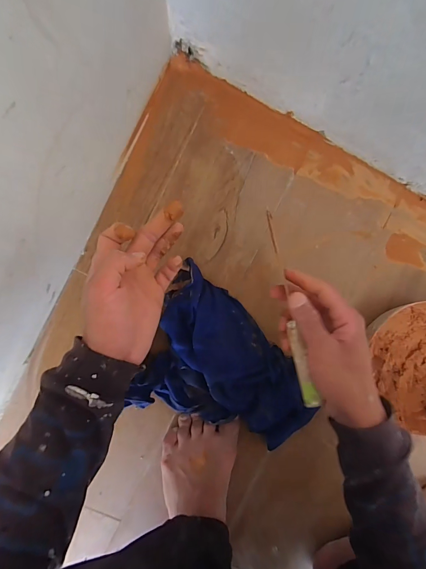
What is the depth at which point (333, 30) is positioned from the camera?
0.275 metres

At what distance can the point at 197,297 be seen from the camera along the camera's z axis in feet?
1.348

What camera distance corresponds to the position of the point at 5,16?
20.6cm

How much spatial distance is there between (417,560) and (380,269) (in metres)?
0.331

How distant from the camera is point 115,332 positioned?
277mm

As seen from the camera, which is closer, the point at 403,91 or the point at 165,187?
the point at 403,91

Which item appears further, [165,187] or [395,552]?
[165,187]

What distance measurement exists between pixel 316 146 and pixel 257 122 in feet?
0.287

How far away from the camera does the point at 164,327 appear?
16.40 inches

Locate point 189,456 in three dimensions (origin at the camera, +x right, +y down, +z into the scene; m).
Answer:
(-0.029, 0.233, 0.433)

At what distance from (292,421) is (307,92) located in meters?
0.417

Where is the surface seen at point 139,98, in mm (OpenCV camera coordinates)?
(-86, -225, 406)

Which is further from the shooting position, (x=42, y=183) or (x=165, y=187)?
(x=165, y=187)

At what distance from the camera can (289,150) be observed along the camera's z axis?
0.435m

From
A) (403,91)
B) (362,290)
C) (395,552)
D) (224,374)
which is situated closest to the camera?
(395,552)

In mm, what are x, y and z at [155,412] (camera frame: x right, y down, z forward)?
(-79, 184, 464)

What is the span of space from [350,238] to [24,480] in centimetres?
44.6

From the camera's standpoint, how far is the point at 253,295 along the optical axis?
1.462 ft

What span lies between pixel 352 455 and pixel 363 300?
23.6 cm

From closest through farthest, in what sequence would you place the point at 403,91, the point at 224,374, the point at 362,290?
the point at 403,91 < the point at 224,374 < the point at 362,290

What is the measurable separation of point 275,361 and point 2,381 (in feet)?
1.143

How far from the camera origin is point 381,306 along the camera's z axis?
44.9 cm

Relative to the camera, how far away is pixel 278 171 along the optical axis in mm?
438
